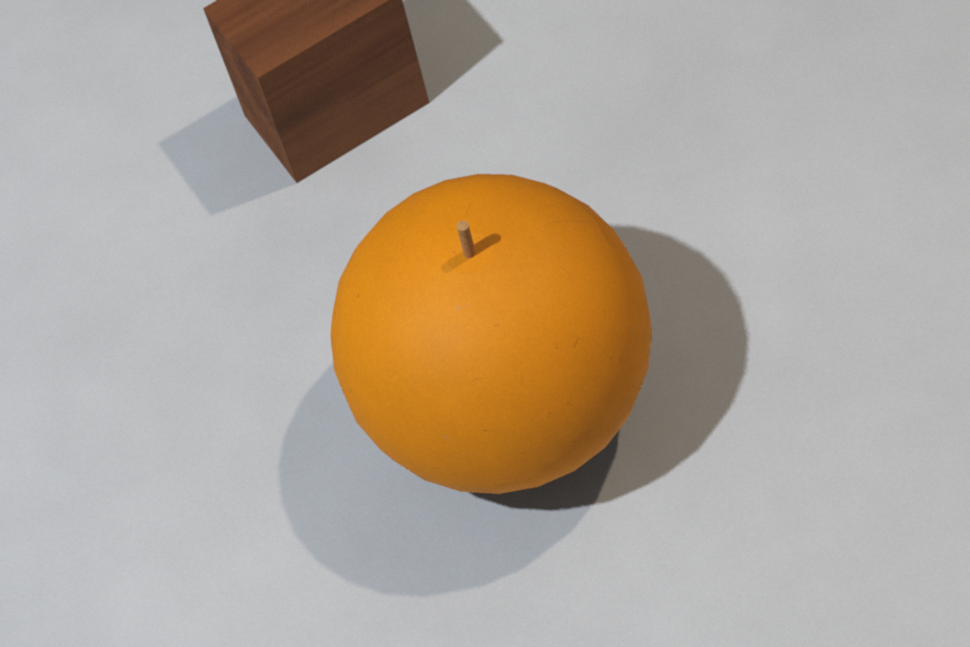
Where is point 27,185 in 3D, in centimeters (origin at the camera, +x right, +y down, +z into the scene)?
(-11.7, -3.5, 55.3)

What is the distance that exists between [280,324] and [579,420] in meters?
0.10

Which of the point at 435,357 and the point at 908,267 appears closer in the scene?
the point at 435,357

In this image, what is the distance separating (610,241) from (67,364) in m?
0.14

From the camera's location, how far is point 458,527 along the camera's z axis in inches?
19.10

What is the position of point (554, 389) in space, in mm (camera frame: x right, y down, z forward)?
(14, 14, 442)

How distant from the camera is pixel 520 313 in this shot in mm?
440

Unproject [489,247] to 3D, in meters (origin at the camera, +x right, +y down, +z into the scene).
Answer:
(0.001, -0.016, 0.445)

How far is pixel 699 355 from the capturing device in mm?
499

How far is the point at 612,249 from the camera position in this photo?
457 mm

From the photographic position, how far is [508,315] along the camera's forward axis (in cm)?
43.9

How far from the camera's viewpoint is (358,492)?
493 millimetres

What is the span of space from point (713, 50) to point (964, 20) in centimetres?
6.2

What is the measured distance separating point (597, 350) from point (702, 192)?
90mm

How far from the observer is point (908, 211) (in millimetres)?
512

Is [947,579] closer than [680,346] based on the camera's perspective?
Yes

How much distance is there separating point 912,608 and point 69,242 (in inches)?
8.88

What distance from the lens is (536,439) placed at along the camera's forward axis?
17.61 inches

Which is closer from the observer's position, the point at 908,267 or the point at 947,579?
the point at 947,579

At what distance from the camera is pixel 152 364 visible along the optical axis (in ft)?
1.70

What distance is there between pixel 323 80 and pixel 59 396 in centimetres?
9.8
